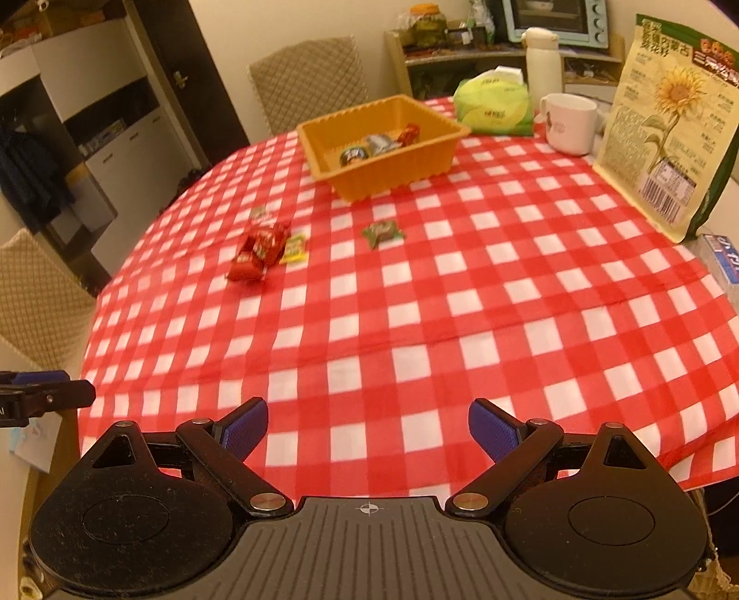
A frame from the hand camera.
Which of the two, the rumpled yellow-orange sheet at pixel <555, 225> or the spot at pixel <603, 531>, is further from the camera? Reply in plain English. I don't see any rumpled yellow-orange sheet in this image.
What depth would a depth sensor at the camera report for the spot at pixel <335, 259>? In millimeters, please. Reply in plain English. The camera sees the spot at pixel <335, 259> at a depth of 383 millimeters.
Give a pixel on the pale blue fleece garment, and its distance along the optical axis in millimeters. I can't see the pale blue fleece garment here.
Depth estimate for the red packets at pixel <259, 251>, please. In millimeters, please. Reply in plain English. The red packets at pixel <259, 251> has a depth from the camera of 391 millimeters.
